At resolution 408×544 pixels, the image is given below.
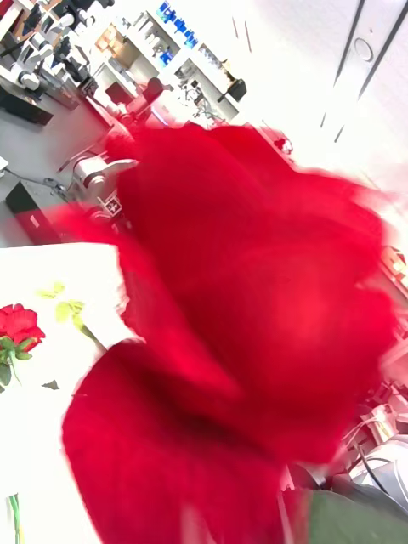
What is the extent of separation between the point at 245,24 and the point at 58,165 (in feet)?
12.447

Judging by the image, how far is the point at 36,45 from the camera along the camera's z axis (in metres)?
3.238

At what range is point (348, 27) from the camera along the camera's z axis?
332.5cm

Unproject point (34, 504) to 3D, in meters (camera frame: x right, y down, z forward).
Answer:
(-0.199, 0.276, 0.391)

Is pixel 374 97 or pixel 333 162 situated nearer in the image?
pixel 374 97

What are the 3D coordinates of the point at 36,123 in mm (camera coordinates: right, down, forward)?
(-1719, -1550, 3439)

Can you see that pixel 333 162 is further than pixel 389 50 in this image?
Yes

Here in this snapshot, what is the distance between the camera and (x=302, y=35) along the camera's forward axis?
4.023 m

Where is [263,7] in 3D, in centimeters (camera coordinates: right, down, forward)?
(79.1, -344.6, 427.7)

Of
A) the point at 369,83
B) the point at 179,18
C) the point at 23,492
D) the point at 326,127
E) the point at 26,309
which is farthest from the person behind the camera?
the point at 326,127

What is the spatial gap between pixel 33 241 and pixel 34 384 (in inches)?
69.33

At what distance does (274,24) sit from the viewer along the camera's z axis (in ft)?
14.204

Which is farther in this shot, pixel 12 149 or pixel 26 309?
pixel 12 149

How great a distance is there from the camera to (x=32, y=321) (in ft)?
1.607

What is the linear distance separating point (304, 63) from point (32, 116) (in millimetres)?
3454

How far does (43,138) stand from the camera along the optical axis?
330.6cm

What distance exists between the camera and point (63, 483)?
0.434m

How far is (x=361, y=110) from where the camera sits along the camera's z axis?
13.263 feet

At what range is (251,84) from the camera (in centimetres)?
535.9

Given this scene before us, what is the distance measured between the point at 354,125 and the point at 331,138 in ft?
2.477

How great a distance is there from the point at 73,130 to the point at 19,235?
283.4 cm

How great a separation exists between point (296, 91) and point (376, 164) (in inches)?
66.77

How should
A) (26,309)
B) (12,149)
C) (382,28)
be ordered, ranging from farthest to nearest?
(382,28) > (12,149) > (26,309)
